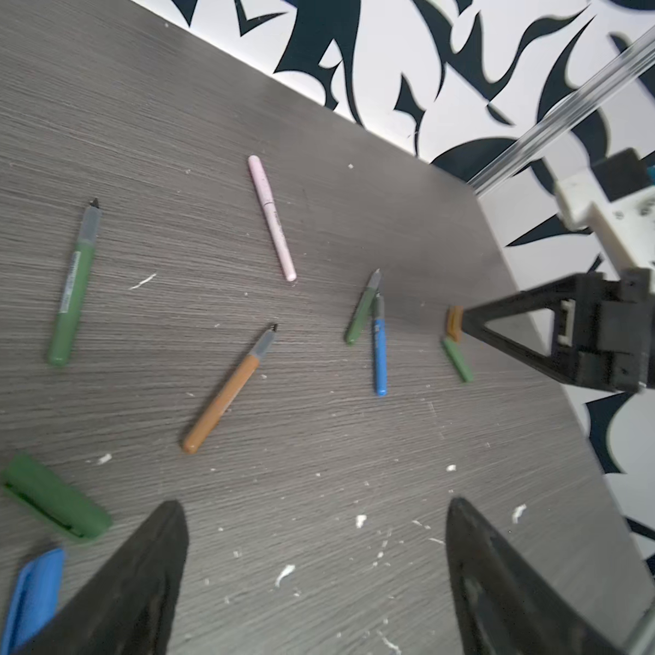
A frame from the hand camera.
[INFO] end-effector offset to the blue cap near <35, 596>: 4.9 in to the left, 3.7 in down, 1.3 in forward
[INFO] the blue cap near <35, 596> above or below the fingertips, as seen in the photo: below
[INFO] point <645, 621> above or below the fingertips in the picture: below
